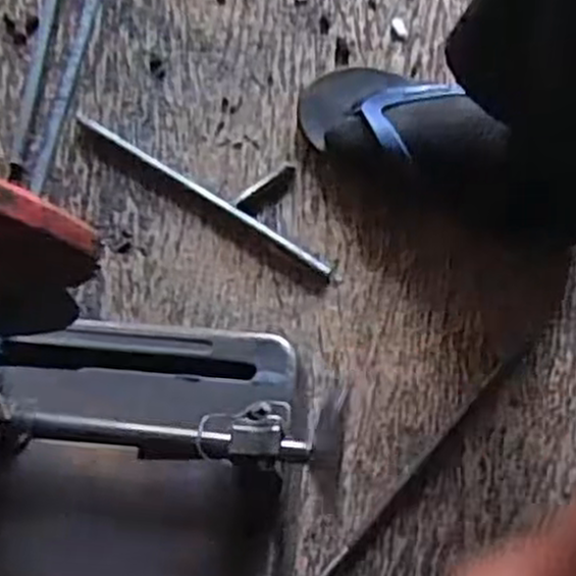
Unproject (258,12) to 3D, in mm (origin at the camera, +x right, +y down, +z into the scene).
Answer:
(-27, -260, 768)

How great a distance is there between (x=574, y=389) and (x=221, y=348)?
0.294 m

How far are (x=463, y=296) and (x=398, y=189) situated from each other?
10.8 cm

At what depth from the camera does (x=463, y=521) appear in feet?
2.026

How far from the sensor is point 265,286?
69.0 centimetres

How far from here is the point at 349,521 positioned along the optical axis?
2.053 feet

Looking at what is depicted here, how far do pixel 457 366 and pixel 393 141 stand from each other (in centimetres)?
19.7

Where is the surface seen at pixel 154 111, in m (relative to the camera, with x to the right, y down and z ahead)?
(-0.123, -0.163, 0.751)

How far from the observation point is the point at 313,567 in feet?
2.027

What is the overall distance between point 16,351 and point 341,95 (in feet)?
1.148

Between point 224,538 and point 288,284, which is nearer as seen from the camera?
point 224,538

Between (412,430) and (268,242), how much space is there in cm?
20.5

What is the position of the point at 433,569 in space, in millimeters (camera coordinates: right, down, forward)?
(116, 224, 610)

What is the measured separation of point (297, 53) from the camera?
0.752 metres

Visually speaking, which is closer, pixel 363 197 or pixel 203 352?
pixel 203 352

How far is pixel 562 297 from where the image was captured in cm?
66.6

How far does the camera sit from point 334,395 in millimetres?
541

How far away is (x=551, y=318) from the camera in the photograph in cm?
66.2

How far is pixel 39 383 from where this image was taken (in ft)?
1.968

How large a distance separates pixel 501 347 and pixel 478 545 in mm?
166

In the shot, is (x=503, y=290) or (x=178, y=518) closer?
(x=178, y=518)
